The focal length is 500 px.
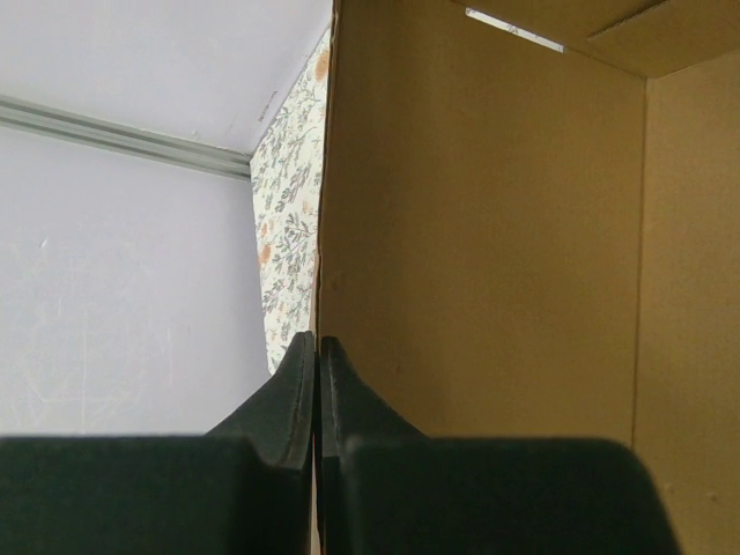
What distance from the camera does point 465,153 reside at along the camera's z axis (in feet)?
0.728

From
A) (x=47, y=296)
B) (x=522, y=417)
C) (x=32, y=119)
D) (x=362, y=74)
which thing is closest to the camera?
(x=362, y=74)

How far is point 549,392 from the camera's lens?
9.12 inches

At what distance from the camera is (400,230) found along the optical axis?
0.202 m

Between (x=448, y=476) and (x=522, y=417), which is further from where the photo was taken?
(x=522, y=417)

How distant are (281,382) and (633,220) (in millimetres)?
227

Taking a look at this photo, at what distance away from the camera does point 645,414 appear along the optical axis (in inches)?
9.90

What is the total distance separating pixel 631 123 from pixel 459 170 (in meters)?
0.114

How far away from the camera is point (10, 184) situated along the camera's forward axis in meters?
0.606

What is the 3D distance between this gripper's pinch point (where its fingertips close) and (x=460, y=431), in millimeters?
89

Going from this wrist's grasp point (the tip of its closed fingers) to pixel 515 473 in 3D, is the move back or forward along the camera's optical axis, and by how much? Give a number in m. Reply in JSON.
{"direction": "back", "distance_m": 0.115}

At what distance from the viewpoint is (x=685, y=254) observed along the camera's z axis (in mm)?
249

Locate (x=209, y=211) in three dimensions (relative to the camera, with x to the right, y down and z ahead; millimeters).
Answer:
(-253, -104, 765)

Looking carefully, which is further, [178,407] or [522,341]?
[178,407]

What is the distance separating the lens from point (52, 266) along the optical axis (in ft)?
1.935

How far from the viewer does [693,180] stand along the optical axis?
0.827 feet

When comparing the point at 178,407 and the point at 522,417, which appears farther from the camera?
the point at 178,407

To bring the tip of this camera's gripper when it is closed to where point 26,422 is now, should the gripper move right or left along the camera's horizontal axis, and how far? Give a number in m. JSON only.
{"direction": "left", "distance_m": 0.355}

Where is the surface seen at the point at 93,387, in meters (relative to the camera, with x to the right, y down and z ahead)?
(-0.324, 0.129, 0.553)

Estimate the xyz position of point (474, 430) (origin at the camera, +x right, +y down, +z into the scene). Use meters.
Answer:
(0.043, 0.064, 0.210)

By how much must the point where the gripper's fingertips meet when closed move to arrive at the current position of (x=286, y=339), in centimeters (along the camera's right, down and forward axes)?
(-8.9, 5.5, 45.4)

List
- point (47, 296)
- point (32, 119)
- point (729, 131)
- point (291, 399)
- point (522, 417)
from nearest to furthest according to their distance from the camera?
point (291, 399) → point (522, 417) → point (729, 131) → point (47, 296) → point (32, 119)

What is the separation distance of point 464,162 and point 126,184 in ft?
2.072

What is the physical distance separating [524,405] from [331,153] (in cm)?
13.7

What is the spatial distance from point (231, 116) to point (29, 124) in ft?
0.917

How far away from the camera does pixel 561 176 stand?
9.70 inches

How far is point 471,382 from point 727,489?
0.120 meters
